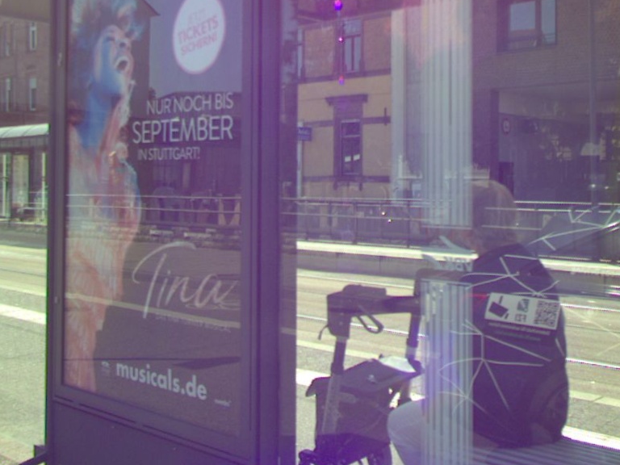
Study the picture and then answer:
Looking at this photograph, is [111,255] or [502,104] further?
[111,255]

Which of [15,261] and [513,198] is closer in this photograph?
[513,198]

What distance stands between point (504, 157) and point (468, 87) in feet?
0.68

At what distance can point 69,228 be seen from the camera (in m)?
25.4

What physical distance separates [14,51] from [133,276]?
38.7 metres

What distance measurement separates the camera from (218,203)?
20305 millimetres

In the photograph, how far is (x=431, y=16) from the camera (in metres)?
2.21

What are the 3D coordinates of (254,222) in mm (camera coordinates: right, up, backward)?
(-1309, 268, -19285)

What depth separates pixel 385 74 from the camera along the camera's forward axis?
2.32 meters

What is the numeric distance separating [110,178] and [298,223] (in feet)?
49.4

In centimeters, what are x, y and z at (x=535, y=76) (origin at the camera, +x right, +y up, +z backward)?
(60, 41, -211)

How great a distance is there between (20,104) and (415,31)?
49.4 m

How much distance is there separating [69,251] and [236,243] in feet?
17.3

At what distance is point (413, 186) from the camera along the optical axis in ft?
8.18

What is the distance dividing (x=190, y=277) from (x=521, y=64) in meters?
12.2

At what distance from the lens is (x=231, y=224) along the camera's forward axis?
19951mm

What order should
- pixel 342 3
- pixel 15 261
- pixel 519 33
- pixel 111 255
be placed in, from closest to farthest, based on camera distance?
1. pixel 519 33
2. pixel 342 3
3. pixel 15 261
4. pixel 111 255

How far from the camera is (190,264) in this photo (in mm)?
16108

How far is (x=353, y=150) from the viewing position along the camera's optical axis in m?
2.40

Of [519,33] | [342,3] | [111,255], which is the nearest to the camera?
[519,33]

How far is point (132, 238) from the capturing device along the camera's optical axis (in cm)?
1896

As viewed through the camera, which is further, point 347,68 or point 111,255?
point 111,255

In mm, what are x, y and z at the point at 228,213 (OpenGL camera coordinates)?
(-2012, 490, -20021)
